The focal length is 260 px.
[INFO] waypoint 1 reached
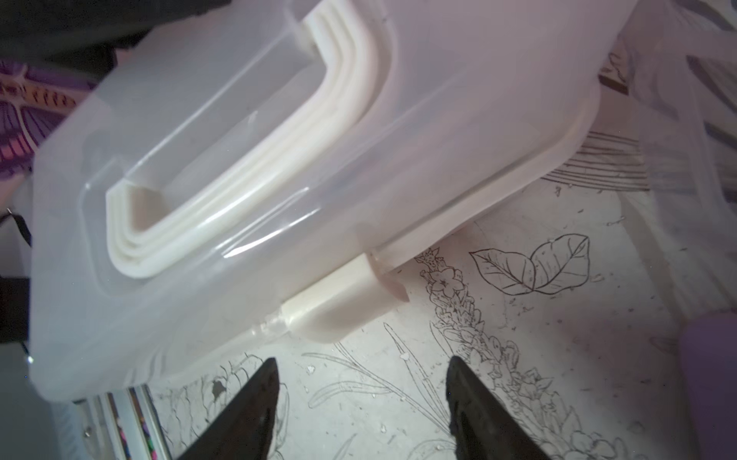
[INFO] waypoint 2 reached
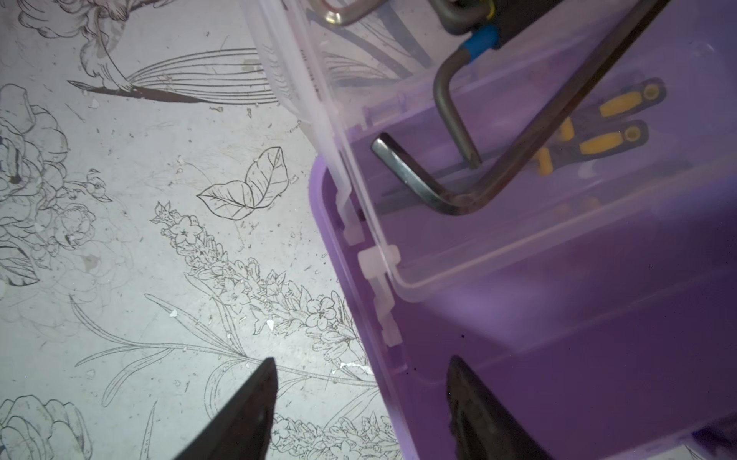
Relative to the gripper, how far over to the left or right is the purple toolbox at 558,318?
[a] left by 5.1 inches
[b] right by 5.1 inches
[b] right by 5.1 inches
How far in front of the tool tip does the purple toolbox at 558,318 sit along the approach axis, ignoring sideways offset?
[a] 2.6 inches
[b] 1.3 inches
[a] 2.6 inches
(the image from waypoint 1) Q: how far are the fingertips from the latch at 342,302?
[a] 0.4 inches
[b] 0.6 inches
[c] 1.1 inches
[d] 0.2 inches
[c] 1.1 inches
